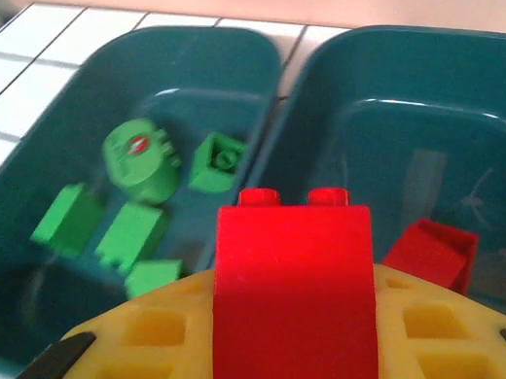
> tool tip to the red lego at pixel (x=294, y=266), distance please
(in cm) Leave out the unit.
3.5
